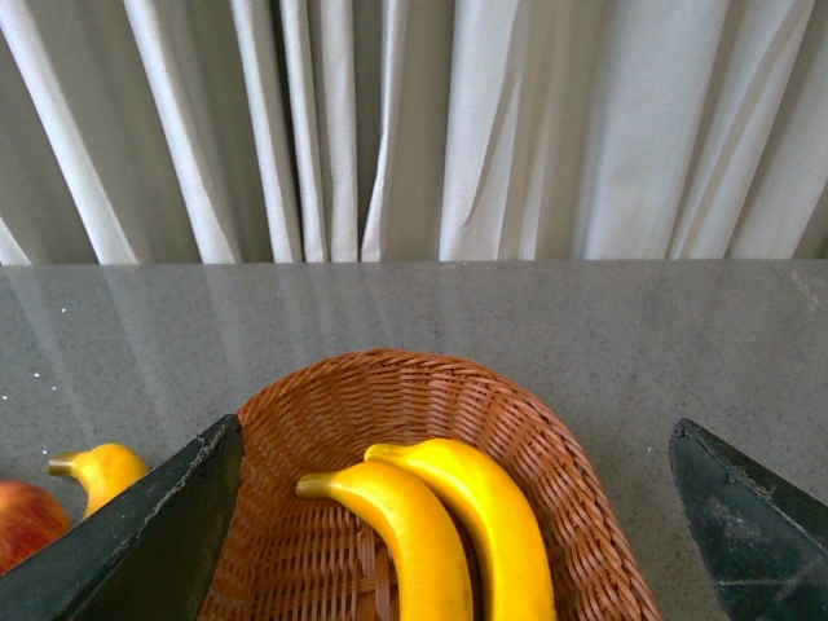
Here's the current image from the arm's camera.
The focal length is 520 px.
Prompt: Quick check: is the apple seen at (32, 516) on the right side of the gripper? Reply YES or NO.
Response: NO

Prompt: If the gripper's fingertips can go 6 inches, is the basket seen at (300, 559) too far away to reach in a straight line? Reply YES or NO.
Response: YES

